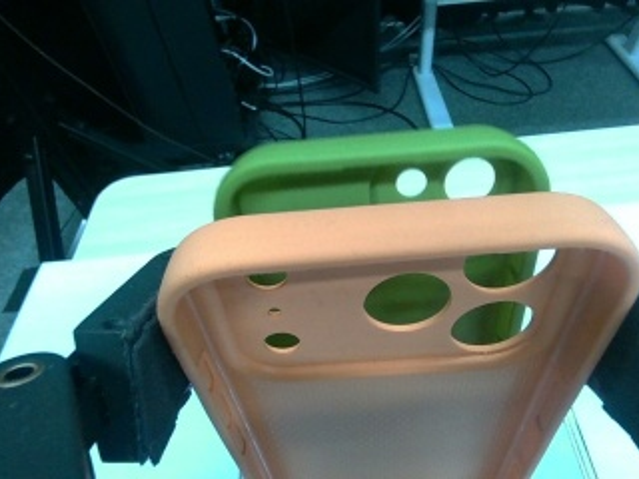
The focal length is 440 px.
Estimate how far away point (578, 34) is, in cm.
168.1
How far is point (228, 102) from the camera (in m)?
1.202
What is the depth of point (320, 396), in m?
0.097
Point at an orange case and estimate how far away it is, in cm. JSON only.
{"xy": [348, 394], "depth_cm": 9.6}
